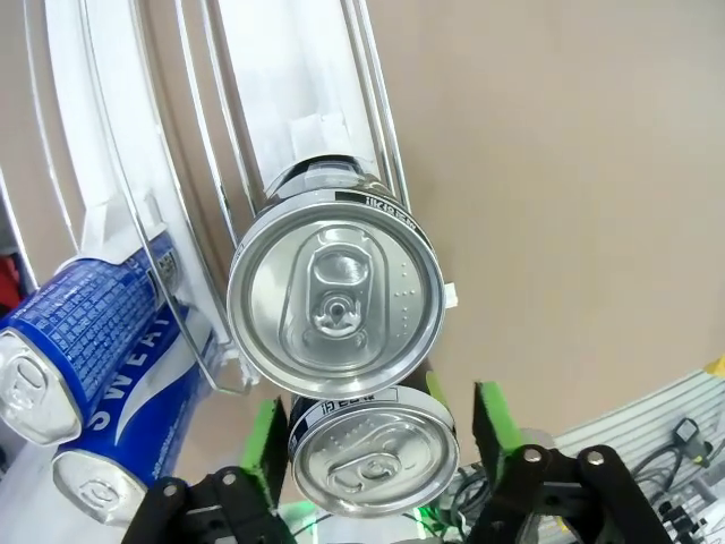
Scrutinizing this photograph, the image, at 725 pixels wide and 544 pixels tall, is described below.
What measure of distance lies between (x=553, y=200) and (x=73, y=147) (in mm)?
308

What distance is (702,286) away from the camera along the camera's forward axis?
0.292 m

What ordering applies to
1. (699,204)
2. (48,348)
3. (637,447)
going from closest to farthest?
(48,348), (699,204), (637,447)

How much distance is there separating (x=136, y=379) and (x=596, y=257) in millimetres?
296

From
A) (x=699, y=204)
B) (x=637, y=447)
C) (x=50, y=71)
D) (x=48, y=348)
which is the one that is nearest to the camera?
(x=48, y=348)

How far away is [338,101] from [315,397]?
0.535ft

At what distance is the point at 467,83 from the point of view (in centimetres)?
21.3

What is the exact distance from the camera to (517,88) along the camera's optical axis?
21.6 centimetres

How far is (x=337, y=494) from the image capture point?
128 mm

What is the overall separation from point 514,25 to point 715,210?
0.240m

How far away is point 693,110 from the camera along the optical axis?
22.6 cm

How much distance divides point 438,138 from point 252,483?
7.97 inches

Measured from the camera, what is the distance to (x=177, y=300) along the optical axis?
23.0 cm

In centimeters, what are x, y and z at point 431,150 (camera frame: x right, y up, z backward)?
(3.5, 8.3, -22.7)

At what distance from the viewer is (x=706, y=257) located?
0.280 m

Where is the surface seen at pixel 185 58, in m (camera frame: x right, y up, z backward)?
(-0.104, 0.132, -0.188)

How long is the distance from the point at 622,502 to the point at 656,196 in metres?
0.267

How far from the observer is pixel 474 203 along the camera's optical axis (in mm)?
242

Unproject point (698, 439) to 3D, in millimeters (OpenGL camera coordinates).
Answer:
(608, -272, -552)

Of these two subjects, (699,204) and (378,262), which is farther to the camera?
(699,204)

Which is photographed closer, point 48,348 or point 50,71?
point 48,348

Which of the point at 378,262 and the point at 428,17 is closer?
the point at 378,262

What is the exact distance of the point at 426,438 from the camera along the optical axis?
0.123 meters
